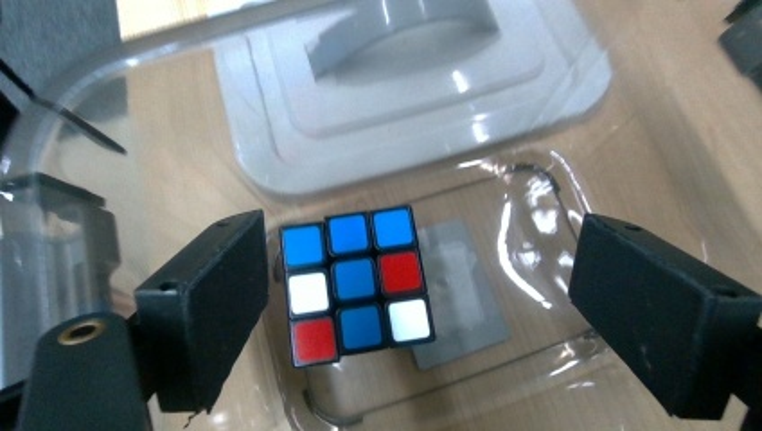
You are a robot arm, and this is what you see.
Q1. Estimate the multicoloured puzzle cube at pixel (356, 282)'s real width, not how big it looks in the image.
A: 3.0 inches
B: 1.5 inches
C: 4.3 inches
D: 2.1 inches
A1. D: 2.1 inches

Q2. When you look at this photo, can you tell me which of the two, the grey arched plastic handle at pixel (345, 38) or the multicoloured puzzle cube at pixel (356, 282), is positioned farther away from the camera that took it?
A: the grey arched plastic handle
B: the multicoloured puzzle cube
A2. A: the grey arched plastic handle

